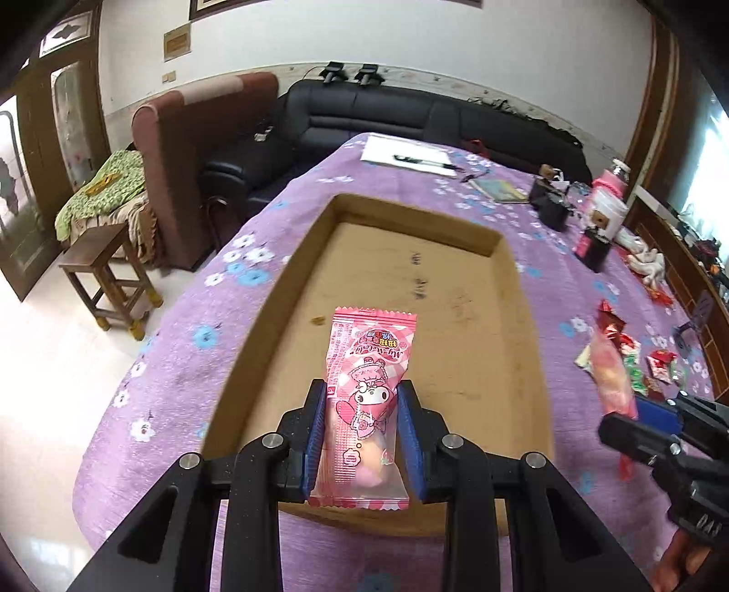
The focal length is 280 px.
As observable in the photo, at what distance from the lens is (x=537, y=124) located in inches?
42.48

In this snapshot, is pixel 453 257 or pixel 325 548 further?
pixel 453 257

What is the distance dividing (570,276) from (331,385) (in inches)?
14.99

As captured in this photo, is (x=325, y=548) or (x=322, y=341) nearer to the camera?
(x=325, y=548)

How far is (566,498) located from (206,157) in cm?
147.2

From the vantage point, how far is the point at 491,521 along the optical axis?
46mm

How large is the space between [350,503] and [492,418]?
13.9cm

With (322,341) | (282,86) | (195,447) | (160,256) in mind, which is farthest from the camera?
(282,86)

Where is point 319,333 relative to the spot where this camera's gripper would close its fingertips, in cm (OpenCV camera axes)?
(-3.2, -1.9, 8.9)

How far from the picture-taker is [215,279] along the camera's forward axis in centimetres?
24.1

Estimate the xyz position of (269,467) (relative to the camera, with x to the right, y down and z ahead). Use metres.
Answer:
(-0.025, 0.043, 0.067)

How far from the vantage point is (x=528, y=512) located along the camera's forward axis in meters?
0.047

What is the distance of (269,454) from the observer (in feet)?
0.231

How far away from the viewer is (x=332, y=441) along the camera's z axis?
0.341 feet

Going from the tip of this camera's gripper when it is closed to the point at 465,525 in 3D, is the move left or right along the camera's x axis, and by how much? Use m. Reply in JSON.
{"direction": "right", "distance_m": 0.024}

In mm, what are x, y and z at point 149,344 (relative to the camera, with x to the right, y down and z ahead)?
(-184, 26, 193)

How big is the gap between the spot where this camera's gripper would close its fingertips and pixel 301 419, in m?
0.045

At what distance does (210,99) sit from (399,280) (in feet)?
4.287

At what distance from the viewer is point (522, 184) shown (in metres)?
0.518

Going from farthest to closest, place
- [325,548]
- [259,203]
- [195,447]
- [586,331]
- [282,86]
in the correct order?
[282,86], [259,203], [586,331], [195,447], [325,548]

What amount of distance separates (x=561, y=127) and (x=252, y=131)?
1835mm

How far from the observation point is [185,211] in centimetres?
105.9

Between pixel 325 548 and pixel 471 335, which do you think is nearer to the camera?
pixel 325 548

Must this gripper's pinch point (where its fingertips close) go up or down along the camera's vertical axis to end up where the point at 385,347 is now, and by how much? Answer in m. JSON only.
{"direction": "up", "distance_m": 0.020}

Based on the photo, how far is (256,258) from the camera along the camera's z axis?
26.1 centimetres

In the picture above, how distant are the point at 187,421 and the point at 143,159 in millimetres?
1253

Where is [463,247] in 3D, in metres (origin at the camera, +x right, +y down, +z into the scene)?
(0.124, -0.080, 0.313)
